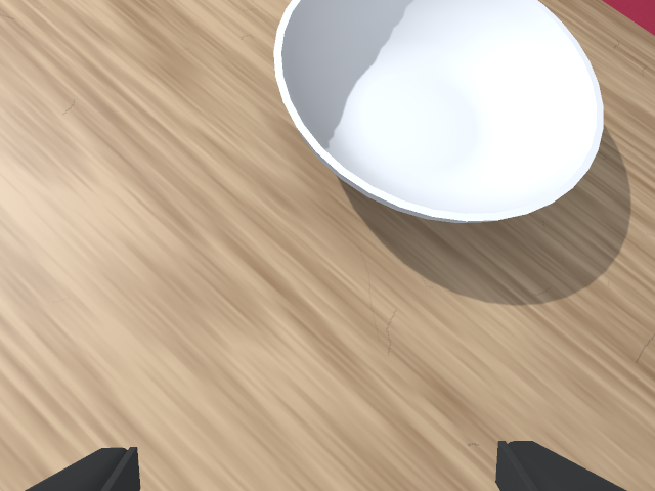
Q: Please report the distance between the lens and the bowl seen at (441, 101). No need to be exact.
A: It's roughly 9 inches from the lens.
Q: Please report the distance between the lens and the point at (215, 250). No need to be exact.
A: It's roughly 7 inches from the lens.
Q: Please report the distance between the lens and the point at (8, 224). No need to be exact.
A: It's roughly 7 inches from the lens.
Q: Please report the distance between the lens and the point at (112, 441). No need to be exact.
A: It's roughly 6 inches from the lens.
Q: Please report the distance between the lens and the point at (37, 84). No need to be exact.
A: It's roughly 8 inches from the lens.
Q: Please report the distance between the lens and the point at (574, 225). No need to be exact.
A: It's roughly 8 inches from the lens.
